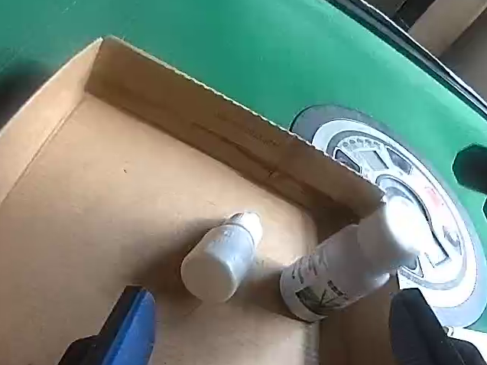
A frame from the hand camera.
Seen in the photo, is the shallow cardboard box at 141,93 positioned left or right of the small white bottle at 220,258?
Left
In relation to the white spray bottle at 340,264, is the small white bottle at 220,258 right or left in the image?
Left
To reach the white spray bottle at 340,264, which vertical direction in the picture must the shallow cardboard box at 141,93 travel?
Down
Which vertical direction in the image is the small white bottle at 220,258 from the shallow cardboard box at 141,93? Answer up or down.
Down
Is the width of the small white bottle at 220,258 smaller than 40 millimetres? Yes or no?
Yes
